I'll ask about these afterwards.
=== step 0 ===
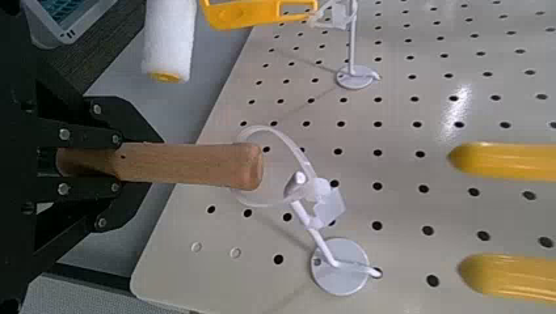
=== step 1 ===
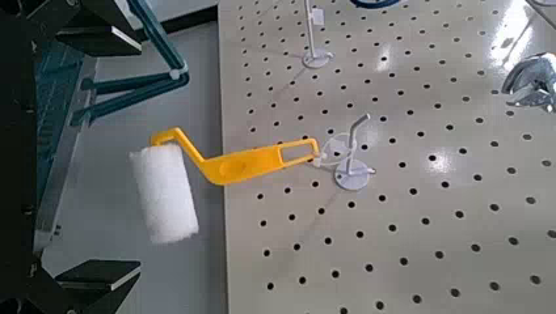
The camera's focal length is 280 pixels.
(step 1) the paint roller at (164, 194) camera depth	22.8 cm.
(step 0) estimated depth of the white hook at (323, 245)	14.1 cm.
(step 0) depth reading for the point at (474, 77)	23.4 cm.
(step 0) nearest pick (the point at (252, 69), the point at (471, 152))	The point at (471, 152).
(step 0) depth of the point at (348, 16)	21.5 cm.
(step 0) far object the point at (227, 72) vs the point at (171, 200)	The point at (227, 72).
